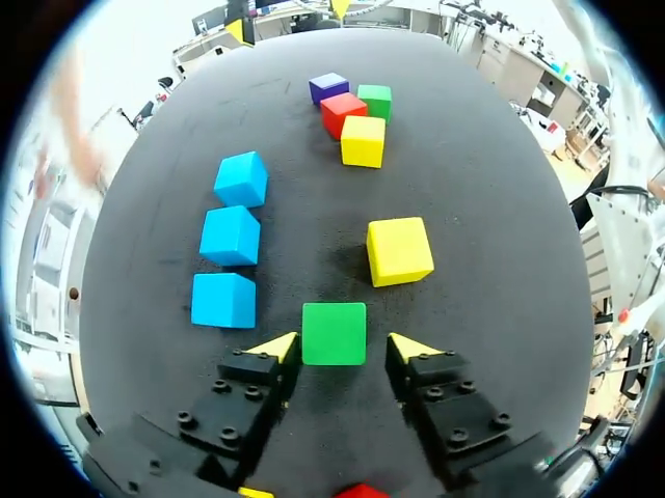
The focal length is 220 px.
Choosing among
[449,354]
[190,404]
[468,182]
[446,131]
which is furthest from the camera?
[446,131]

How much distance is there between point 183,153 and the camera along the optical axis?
0.19 m

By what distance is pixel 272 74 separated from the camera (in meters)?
0.24

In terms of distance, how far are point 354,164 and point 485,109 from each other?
0.22 meters

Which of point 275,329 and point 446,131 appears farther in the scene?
point 446,131

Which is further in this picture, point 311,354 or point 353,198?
point 353,198

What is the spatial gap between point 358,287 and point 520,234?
5.66 inches

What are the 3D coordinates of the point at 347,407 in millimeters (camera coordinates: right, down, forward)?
(3, 93, 109)

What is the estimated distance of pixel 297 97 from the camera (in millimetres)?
208

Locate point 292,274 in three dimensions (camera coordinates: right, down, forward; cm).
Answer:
(-3.2, 1.3, 13.9)

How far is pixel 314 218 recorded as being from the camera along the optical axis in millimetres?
151

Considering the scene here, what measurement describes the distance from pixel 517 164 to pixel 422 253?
0.18 m

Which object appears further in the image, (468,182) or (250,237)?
(468,182)

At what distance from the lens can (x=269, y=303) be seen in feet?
0.44

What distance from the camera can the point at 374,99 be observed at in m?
0.15

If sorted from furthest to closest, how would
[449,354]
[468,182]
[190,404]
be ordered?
[468,182], [190,404], [449,354]

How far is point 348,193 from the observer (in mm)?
156

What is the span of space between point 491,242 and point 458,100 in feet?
0.67

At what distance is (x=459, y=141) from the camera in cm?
17.3

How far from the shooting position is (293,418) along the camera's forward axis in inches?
4.23

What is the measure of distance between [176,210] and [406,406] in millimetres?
235

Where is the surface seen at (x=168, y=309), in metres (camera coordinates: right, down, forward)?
(-0.142, 0.045, 0.133)

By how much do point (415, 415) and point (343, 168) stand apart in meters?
0.17
